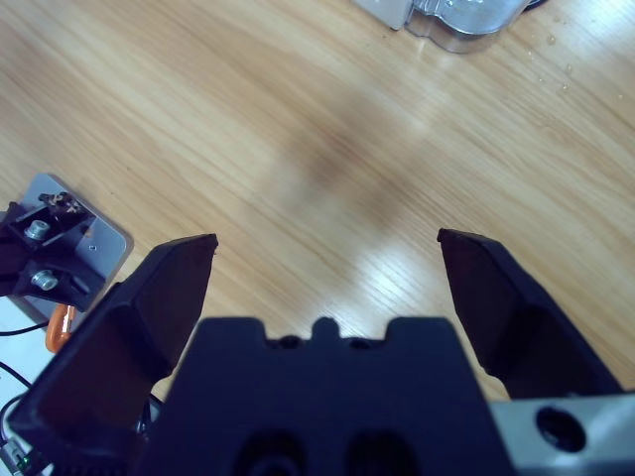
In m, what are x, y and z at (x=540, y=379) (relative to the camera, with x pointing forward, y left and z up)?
(0.071, -0.052, -0.031)

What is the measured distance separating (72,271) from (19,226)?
5.1 cm

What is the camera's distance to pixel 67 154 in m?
0.263

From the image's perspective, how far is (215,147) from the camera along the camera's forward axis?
252 mm

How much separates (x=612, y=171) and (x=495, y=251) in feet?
0.766

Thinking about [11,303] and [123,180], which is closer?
[123,180]

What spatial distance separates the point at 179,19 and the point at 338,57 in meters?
0.141

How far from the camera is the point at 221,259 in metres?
0.259

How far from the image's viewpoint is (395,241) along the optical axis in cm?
24.5

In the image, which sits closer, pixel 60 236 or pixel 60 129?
pixel 60 236

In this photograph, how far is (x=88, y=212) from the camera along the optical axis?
255 mm

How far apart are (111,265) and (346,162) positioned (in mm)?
225

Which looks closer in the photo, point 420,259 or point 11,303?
point 420,259

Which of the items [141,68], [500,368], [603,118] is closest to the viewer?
[500,368]

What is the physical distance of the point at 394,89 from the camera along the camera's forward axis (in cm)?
23.6

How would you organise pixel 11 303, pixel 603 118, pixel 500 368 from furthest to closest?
pixel 11 303, pixel 603 118, pixel 500 368

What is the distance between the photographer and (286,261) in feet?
0.833

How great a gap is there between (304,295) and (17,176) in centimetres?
29.5

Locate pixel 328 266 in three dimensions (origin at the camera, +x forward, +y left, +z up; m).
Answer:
(0.251, -0.003, -0.013)

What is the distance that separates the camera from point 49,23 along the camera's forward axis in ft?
0.838

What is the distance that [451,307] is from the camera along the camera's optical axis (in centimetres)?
24.5

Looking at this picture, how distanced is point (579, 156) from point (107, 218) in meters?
0.401

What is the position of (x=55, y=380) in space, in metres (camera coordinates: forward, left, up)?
(0.054, 0.051, -0.024)
